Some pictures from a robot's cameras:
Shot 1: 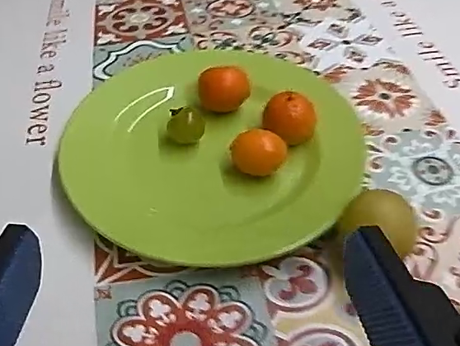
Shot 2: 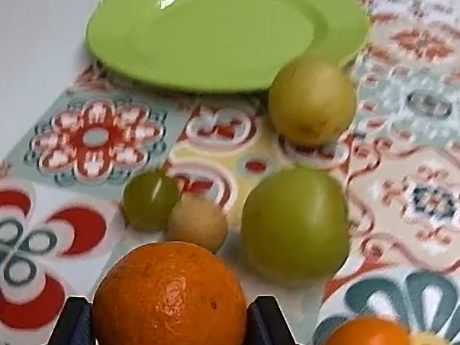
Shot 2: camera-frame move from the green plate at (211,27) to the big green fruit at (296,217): 1.4 centimetres right, 13.8 centimetres down and 19.2 centimetres back
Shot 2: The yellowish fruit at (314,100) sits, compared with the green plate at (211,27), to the right in the photo.
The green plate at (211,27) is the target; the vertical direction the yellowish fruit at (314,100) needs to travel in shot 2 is up.
